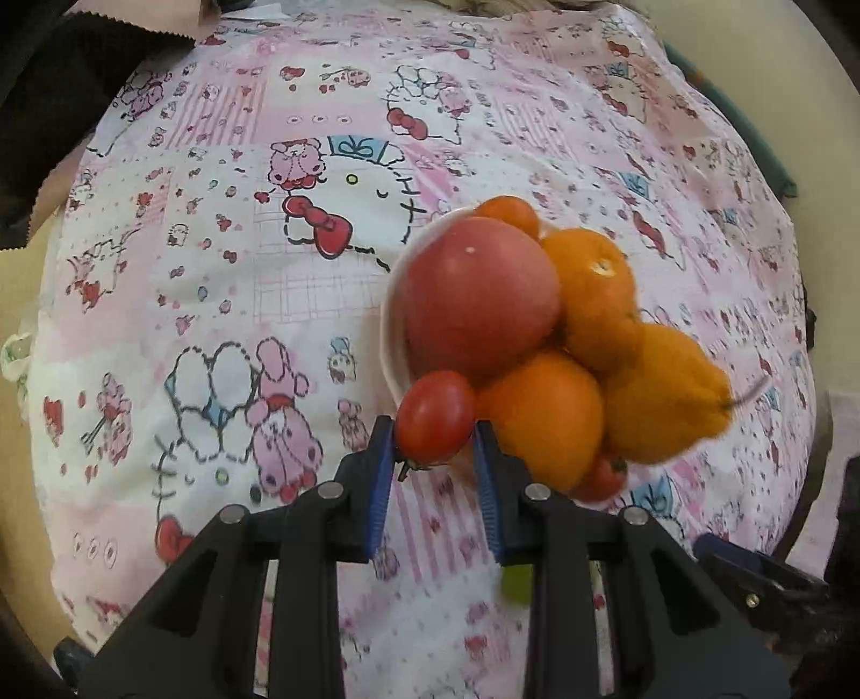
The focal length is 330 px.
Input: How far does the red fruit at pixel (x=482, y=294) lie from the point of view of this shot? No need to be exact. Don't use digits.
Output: thirteen centimetres
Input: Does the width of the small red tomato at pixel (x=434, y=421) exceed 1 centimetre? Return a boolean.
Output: true
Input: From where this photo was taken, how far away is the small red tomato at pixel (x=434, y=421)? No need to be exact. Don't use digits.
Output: ten centimetres
